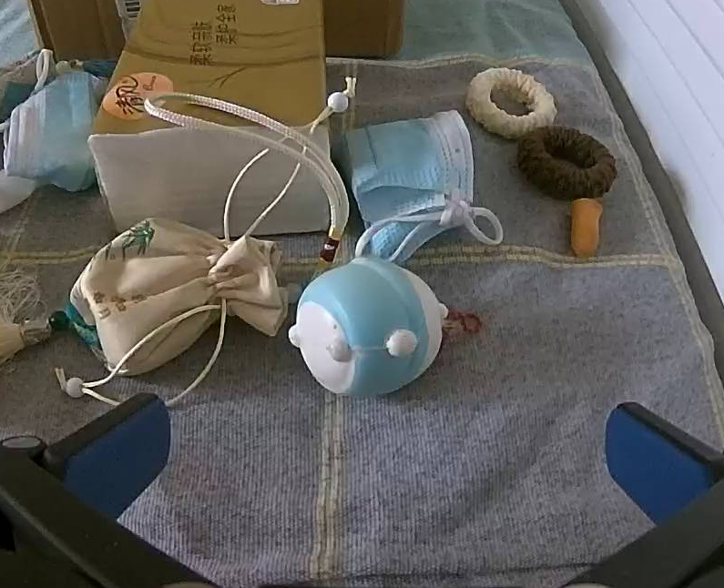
Pixel [470, 340] is it farther from camera than pixel [355, 100]?

No

Pixel [560, 501] is it farther from camera than pixel [137, 26]?

No

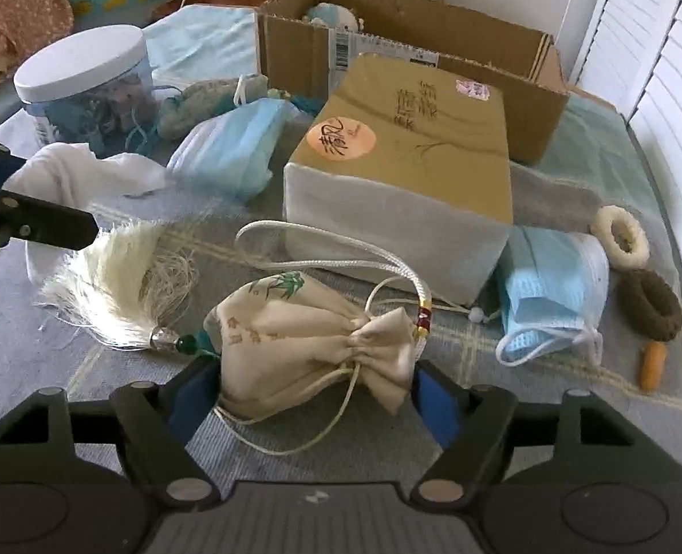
Pixel [625, 44] is it farther from camera than pixel [59, 135]?

Yes

Pixel [639, 18] is it farther from camera than pixel [491, 236]?

Yes

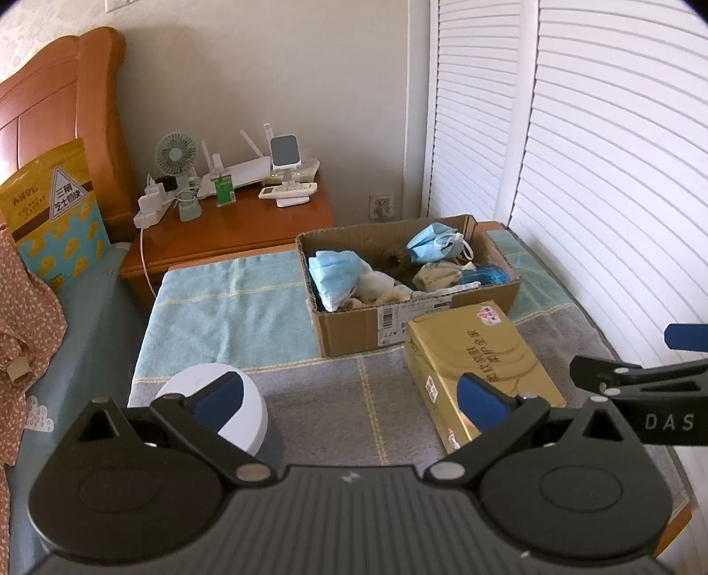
Pixel [448, 88] is it farther from camera than pixel [593, 408]?

Yes

Pixel [486, 441] is it farther from camera than pixel [211, 80]?

No

